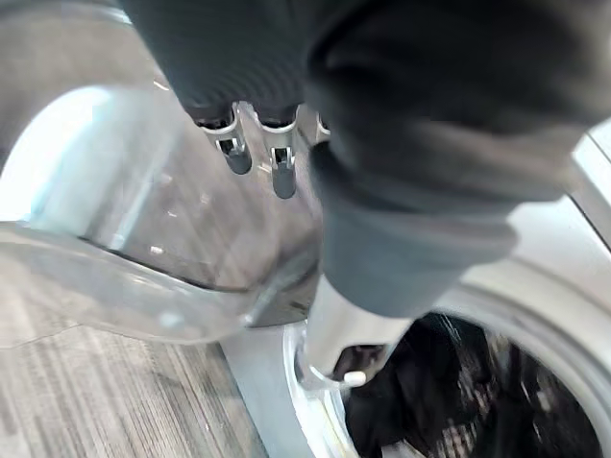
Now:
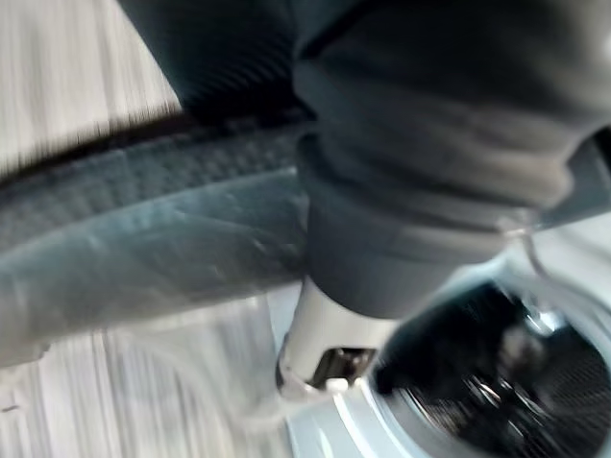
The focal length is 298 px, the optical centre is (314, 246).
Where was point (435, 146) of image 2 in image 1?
on the gripper
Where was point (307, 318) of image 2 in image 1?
moved
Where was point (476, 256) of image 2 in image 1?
on the gripper
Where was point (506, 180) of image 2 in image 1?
on the gripper
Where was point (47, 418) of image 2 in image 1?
out of view
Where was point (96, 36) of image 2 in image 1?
out of view
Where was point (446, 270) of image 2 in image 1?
on the gripper
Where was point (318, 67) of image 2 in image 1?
on the gripper
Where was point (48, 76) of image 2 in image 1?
out of view
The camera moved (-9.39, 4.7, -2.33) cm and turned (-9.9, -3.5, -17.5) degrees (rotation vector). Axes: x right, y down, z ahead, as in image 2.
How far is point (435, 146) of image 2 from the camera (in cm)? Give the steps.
In image 1: it moves with the camera, so can't triangulate
Depth ≈ 6.2 cm
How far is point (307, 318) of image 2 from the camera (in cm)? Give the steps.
In image 1: it moved, so can't triangulate
Depth ≈ 11.1 cm
